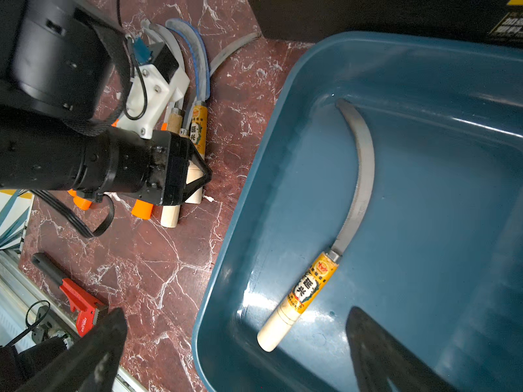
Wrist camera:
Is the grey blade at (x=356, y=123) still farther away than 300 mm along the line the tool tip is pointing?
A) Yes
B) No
B)
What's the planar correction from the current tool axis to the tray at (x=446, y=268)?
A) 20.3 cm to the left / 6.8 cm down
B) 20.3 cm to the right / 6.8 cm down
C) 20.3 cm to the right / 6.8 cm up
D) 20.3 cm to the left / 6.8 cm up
B)
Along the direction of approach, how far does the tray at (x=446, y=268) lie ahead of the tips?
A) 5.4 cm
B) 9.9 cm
B)
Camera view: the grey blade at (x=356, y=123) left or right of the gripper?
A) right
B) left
A)
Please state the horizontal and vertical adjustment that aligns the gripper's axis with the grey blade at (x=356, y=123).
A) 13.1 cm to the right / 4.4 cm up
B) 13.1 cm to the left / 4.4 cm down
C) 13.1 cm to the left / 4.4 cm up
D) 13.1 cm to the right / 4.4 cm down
A)
